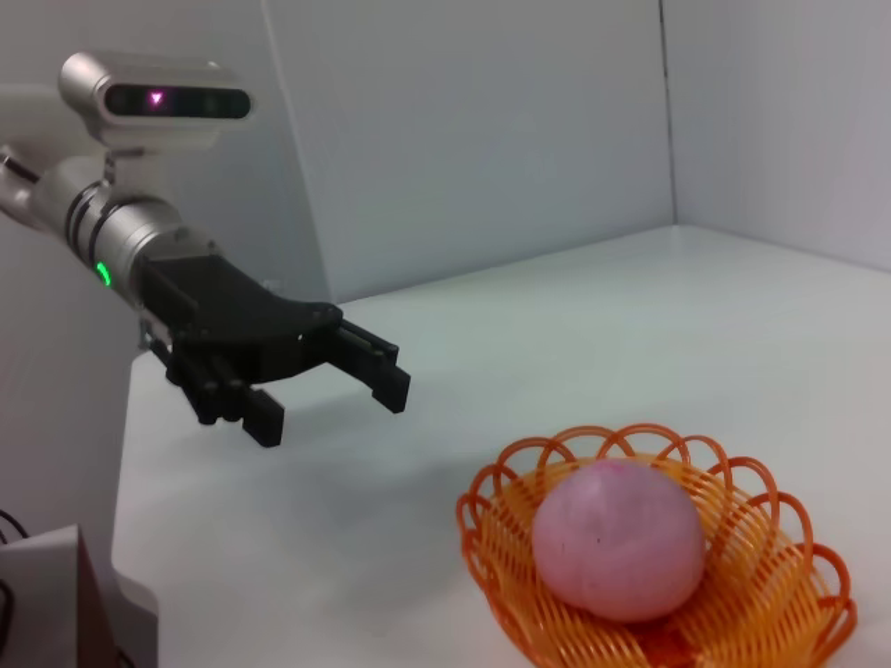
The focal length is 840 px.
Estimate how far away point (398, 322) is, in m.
0.761
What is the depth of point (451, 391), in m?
0.585
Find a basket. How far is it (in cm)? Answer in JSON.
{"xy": [762, 608], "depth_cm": 30.2}
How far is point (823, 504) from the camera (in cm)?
38.8
